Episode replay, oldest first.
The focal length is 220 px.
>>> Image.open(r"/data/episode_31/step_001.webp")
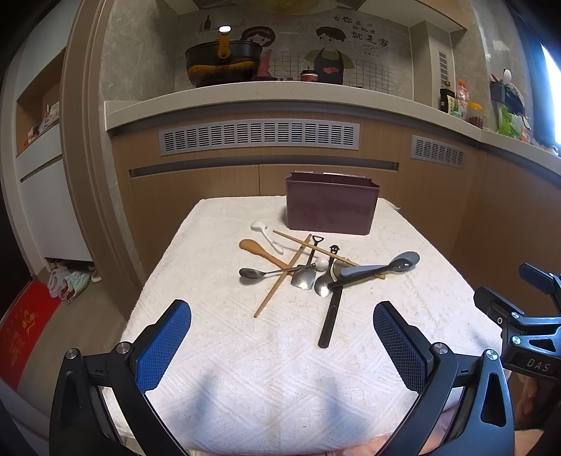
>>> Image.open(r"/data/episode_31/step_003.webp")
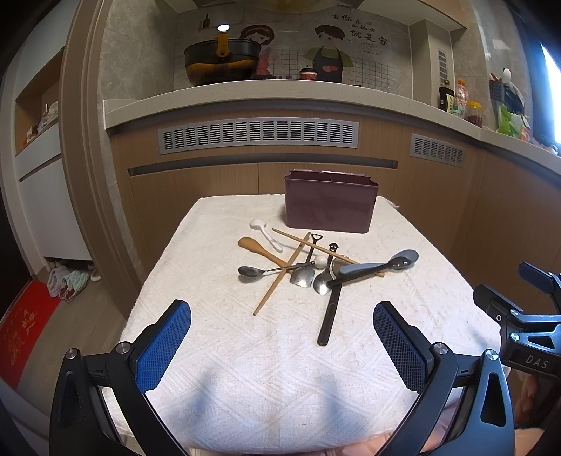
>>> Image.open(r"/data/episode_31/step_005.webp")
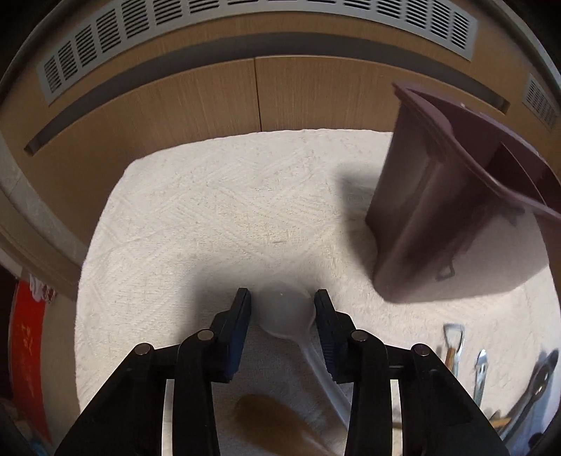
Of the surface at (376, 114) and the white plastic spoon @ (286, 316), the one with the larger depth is the surface at (376, 114).
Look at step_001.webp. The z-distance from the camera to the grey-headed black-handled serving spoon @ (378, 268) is 31.5cm.
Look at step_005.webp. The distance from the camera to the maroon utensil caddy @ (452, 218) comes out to 5.6cm.
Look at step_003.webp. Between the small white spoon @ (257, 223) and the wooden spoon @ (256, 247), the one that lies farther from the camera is the small white spoon.
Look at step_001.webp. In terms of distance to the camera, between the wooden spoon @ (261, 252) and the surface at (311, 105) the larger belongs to the surface at (311, 105).
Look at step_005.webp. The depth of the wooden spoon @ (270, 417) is 8.4cm.
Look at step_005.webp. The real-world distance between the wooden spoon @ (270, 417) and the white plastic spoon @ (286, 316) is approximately 6.0cm.
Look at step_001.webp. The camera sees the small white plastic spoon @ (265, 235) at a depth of 42.2cm.
